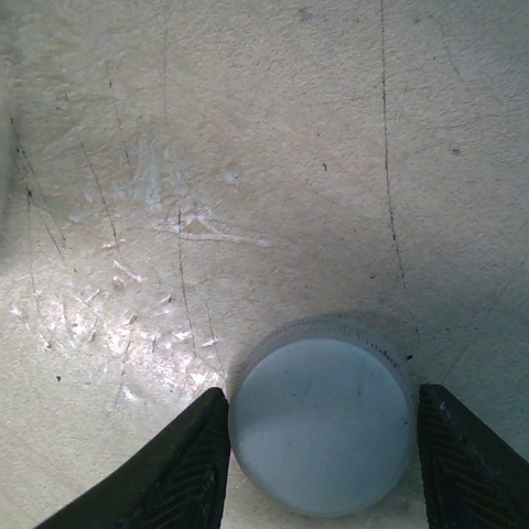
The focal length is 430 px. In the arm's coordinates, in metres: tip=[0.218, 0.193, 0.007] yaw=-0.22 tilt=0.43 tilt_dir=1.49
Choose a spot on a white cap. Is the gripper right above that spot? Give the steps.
White cap: at (321, 430)
Where the gripper would land: (325, 409)
Error right in the picture: about -0.001 m
Error up in the picture: about 0.000 m
Picture right, in the arm's axes = (cos(yaw), sin(yaw)) = (cos(-0.22), sin(-0.22)) = (0.976, -0.218)
Picture up, in the arm's axes = (-sin(yaw), cos(yaw)) = (0.218, 0.976)
Move = error right * picture right + error up * picture up = -0.001 * (0.976, -0.218) + 0.000 * (0.218, 0.976) = (-0.001, 0.000) m
New position = tip + move = (0.218, 0.193) + (-0.001, 0.000) = (0.217, 0.193) m
Length of the move = sqrt((-0.001)^2 + 0.000^2) = 0.001 m
Lined up (within 0.02 m)? 0.001 < 0.02, so yes
